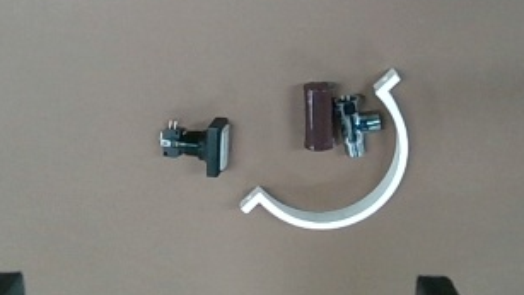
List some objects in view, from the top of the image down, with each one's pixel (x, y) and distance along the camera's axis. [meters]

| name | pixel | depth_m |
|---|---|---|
| dark brown cylinder | [318, 96] | 0.615 |
| white curved plastic part | [364, 208] | 0.643 |

